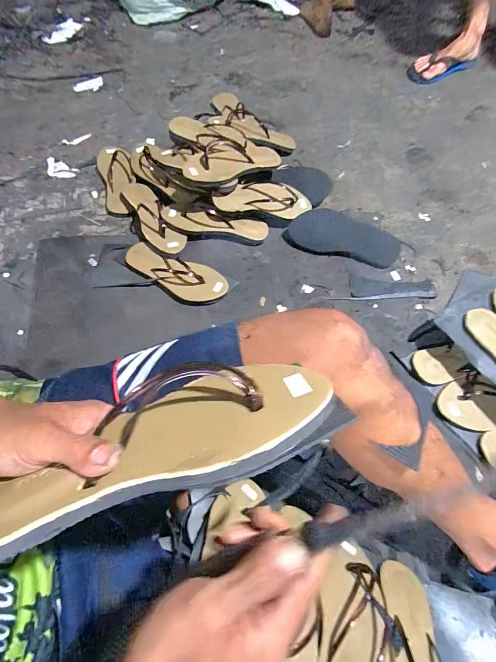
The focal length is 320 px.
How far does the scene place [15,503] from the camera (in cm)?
19.6

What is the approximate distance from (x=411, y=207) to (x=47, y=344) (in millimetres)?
914

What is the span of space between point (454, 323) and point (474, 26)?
3.481 feet

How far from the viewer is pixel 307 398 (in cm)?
20.7

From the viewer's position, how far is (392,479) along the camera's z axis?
367 millimetres

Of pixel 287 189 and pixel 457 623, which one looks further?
pixel 287 189

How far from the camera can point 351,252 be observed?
74.1 cm

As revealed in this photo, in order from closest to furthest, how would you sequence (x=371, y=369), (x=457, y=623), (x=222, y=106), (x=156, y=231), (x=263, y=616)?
1. (x=263, y=616)
2. (x=371, y=369)
3. (x=457, y=623)
4. (x=156, y=231)
5. (x=222, y=106)

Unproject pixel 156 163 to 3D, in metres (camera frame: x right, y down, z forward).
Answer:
(-0.223, -0.407, 0.777)

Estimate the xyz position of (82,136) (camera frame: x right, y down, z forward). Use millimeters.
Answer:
(-459, -540, 885)

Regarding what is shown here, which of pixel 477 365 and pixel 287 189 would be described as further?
pixel 287 189

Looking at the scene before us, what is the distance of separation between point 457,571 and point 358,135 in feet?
3.405

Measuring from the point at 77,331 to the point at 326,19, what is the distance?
1.499 m

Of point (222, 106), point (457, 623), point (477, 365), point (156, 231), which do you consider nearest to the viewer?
point (457, 623)

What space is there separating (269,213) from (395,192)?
1.229ft

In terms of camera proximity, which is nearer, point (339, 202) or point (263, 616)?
point (263, 616)

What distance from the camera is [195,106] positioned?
104.6cm

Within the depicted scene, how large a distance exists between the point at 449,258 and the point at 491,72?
786 mm

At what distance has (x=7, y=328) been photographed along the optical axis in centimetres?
64.5

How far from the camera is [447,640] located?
437 millimetres

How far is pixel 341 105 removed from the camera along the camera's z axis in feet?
3.157

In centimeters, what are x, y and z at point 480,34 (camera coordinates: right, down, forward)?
(73.5, -93.6, 100.7)

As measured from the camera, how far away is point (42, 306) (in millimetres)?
668
